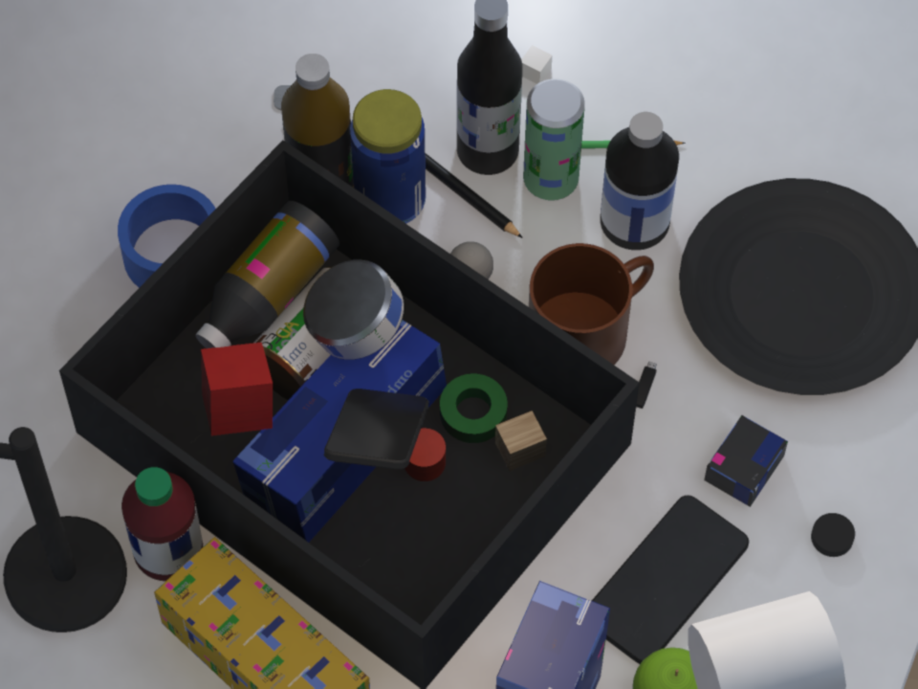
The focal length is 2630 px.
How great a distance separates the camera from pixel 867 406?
2.388 meters

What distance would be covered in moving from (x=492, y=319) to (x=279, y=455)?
231mm

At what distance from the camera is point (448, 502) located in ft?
7.668

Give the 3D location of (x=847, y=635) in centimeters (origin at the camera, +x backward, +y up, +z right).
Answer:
(-228.1, -25.2, 33.7)

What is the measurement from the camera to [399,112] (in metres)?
2.367

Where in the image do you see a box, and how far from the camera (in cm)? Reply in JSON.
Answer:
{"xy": [308, 422], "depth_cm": 229.0}

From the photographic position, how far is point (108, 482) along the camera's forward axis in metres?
2.349

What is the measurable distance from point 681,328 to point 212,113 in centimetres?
50.1

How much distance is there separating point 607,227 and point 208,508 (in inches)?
18.52

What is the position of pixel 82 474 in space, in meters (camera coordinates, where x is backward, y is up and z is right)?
(-2.353, -0.116, -0.336)

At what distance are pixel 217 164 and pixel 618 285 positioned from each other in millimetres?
411

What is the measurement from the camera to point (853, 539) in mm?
2312

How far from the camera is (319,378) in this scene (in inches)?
91.06

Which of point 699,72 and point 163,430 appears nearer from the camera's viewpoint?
point 163,430

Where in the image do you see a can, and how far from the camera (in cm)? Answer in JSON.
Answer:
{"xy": [353, 309], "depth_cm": 228.9}

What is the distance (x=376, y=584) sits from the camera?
230.0 cm

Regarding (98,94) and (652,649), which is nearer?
(652,649)

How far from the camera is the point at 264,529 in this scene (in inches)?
87.22

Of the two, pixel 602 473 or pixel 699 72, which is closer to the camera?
pixel 602 473
